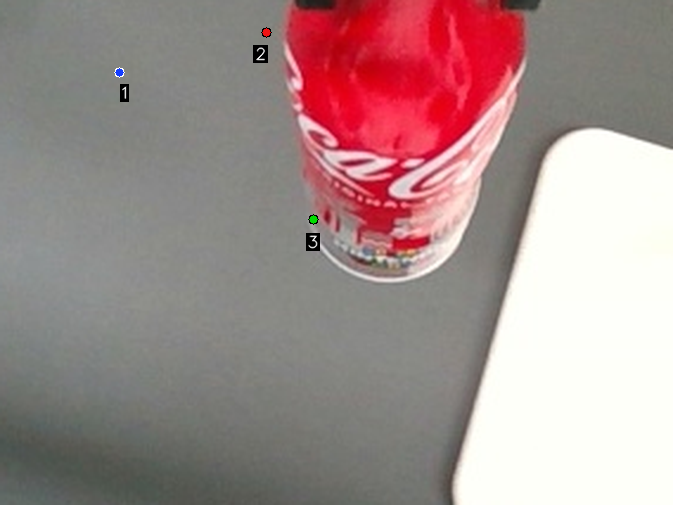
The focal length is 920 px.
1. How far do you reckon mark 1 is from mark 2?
99 millimeters
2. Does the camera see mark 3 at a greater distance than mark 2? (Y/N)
N
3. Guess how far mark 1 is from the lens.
600 millimeters
